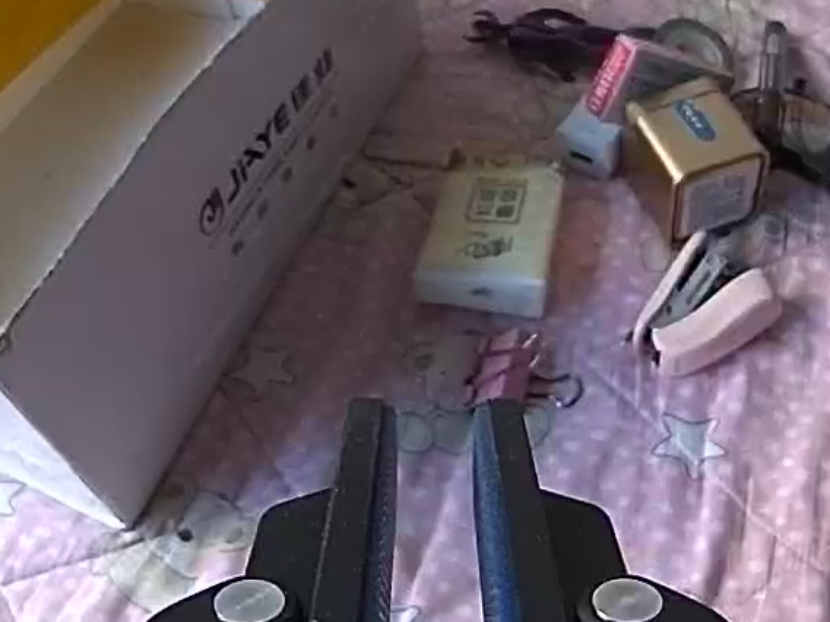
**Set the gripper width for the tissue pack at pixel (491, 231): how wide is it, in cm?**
approx. 5.3 cm

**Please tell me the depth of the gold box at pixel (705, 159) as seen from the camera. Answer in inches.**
approx. 14.1 in

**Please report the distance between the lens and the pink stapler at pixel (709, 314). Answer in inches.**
approx. 13.1 in

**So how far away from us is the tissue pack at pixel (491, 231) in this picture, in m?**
approx. 0.371 m

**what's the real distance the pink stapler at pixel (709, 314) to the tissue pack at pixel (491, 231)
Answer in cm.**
approx. 9.5 cm

